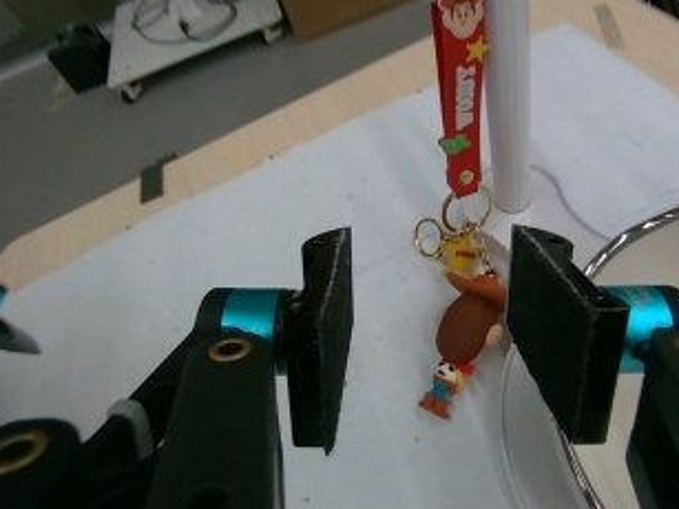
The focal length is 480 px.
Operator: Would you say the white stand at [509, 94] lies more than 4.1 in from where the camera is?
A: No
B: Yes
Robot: B: Yes
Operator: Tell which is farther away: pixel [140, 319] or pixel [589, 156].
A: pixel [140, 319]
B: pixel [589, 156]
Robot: A: pixel [140, 319]
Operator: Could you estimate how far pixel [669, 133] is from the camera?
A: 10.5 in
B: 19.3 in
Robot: A: 10.5 in
